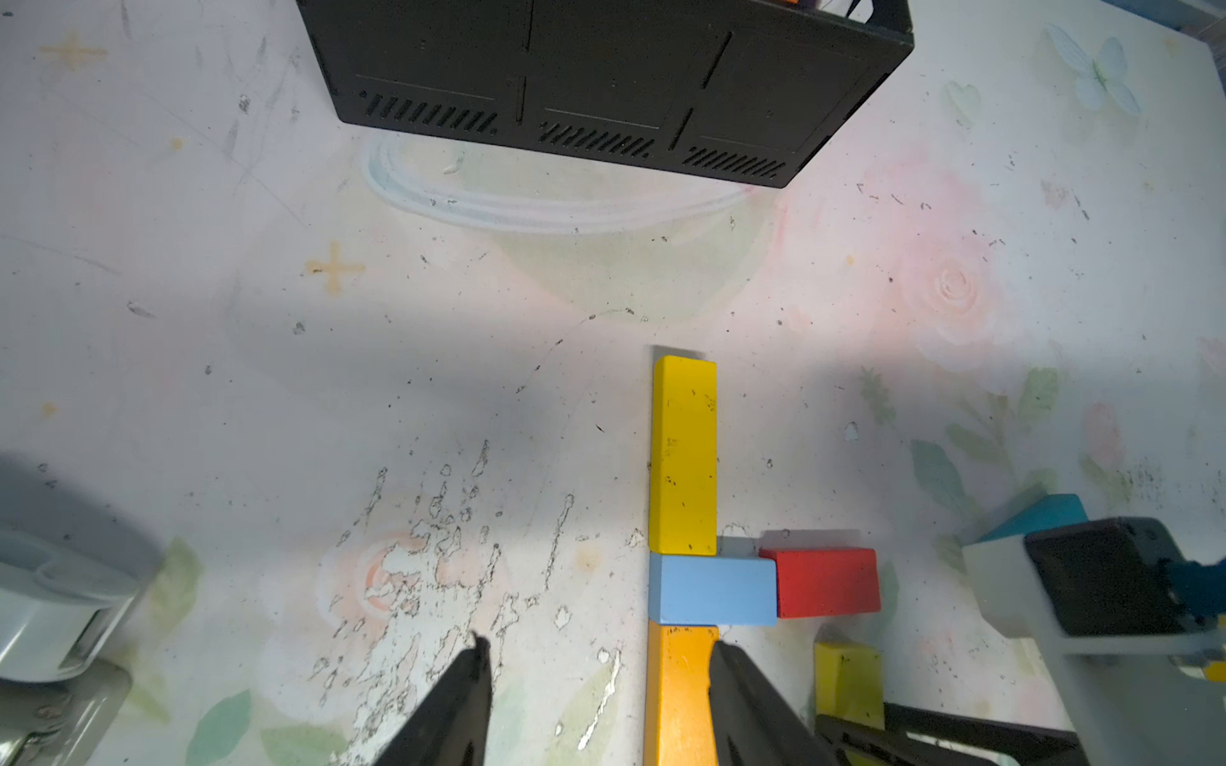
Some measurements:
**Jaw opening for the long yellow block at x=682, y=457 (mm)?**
approximately 33 millimeters

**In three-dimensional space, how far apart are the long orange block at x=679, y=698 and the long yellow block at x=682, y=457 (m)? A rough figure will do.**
approximately 0.10 meters

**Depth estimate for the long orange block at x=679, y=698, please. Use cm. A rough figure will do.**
approximately 19 centimeters

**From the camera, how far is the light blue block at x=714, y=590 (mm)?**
approximately 199 millimeters

